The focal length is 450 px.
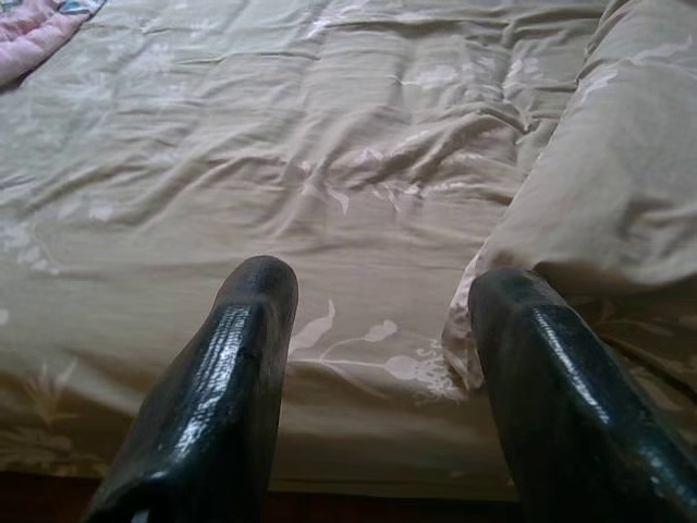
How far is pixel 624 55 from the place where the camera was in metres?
0.470

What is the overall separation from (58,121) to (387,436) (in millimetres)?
604

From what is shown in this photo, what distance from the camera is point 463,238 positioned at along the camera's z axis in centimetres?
45.7

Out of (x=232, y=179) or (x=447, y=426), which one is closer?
(x=447, y=426)

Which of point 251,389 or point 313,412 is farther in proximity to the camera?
point 313,412

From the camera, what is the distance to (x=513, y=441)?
8.0cm

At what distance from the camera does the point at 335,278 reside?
0.436 metres

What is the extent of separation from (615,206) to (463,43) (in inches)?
17.62

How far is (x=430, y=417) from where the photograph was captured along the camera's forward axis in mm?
372

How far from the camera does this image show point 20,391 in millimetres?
413

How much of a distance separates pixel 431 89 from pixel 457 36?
136 mm

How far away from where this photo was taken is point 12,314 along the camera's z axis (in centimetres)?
43.5

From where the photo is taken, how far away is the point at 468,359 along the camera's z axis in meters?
0.357

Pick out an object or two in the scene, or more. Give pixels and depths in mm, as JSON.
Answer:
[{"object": "beige sheet", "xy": [327, 131], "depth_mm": 563}]

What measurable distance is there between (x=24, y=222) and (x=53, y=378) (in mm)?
205

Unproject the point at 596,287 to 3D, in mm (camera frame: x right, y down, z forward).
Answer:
(177, 20, 309)

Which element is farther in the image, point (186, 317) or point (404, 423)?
point (186, 317)

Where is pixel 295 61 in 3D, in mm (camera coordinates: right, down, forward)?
(-81, -302, 664)
